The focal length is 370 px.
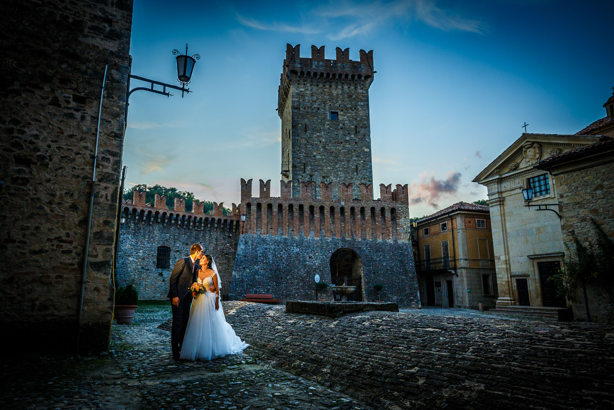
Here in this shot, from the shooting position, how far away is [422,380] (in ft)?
13.6

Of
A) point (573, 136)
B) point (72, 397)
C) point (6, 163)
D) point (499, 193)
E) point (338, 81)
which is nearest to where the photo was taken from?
point (72, 397)

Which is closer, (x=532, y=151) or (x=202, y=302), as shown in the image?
(x=202, y=302)

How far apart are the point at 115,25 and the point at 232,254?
74.3ft

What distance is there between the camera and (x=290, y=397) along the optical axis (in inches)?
175

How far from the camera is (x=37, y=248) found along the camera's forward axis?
6.57m

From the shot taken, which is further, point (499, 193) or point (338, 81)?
point (338, 81)

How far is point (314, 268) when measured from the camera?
83.4 ft

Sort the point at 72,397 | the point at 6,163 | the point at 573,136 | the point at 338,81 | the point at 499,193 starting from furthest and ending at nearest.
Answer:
the point at 338,81
the point at 499,193
the point at 573,136
the point at 6,163
the point at 72,397

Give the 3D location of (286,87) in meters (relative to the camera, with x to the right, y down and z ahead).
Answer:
(-1.81, -10.49, 33.12)

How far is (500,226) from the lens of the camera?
21.3m

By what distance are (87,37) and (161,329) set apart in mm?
7672

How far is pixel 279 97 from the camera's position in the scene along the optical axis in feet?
120

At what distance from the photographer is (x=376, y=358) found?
4.95 meters

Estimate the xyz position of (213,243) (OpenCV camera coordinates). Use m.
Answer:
(-7.26, 2.95, 28.58)

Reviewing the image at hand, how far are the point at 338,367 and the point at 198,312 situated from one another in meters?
2.80

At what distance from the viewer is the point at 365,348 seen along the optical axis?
5.34 metres

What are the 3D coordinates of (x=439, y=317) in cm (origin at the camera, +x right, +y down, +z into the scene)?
(216, 182, 602)

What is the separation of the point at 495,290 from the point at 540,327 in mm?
25351

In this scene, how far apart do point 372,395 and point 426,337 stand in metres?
1.17

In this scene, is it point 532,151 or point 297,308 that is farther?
point 532,151

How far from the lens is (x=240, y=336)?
834 centimetres

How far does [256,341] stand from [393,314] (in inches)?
113
